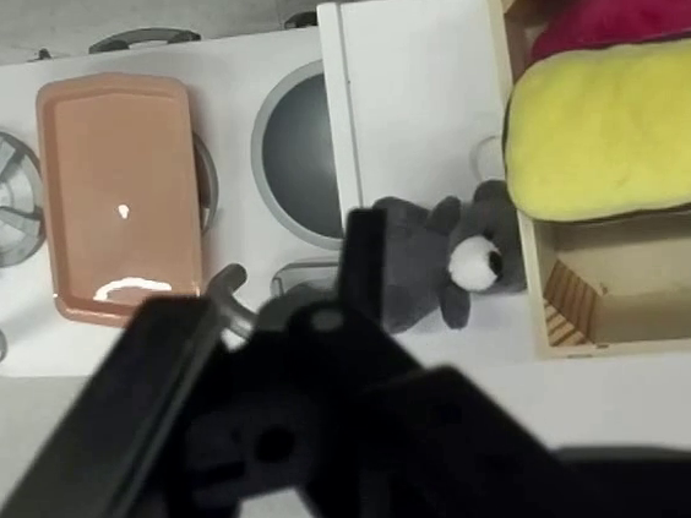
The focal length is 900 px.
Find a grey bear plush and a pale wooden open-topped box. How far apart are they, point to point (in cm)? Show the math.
Grey bear plush: at (451, 252), depth ≈ 33.1 cm
Pale wooden open-topped box: at (641, 279), depth ≈ 34.7 cm
Offset across the image ≈ 7.5 cm
Depth offset = 34.7 - 33.1 = 1.6 cm
Straight-line distance = √(offset across the image² + depth offset²) = √(7.5² + 1.6²) = 7.7 cm
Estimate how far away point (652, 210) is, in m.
0.26
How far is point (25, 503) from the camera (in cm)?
8.7
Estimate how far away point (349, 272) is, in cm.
13.4
